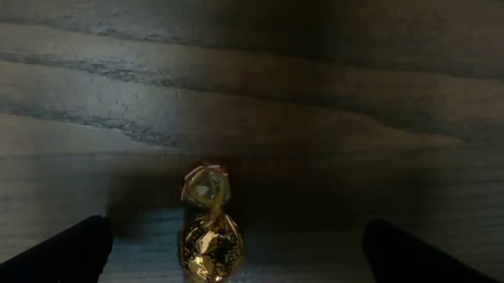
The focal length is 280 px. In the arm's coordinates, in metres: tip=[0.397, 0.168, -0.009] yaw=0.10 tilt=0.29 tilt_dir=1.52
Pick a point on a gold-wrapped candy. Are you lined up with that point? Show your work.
Gold-wrapped candy: at (210, 242)
Where the gripper would land: (240, 218)
Gap right in the image ≈ -0.009 m
Gap up in the image ≈ -0.004 m
Image right, in the arm's axes = (cos(yaw), sin(yaw)) = (cos(0.10), sin(0.10)) = (0.995, 0.100)
Image up, in the arm's axes = (-sin(yaw), cos(yaw)) = (-0.100, 0.995)
Move = gap right × image right + gap up × image up = -0.009 × (0.995, 0.100) + (-0.004) × (-0.100, 0.995) = (-0.009, -0.005) m
Goal = tip + move = (0.397, 0.168) + (-0.009, -0.005) = (0.388, 0.163) m
Length of the move = √((-0.009)² + (-0.005)²) = 0.010 m
Lined up (within 0.02 m)? 0.010 < 0.02, so yes
